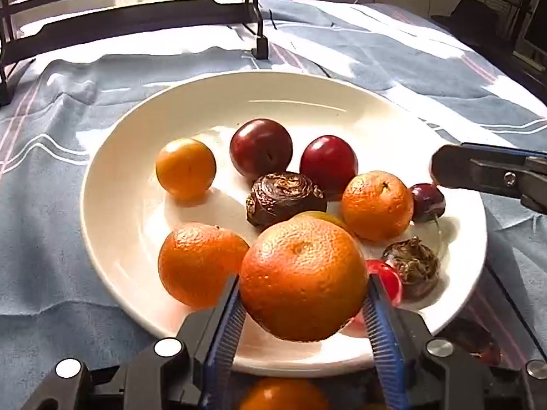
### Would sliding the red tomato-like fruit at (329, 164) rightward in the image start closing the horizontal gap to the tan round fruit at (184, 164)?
No

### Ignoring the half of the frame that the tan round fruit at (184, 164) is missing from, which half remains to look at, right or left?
Left

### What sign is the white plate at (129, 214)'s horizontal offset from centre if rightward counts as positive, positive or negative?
Negative

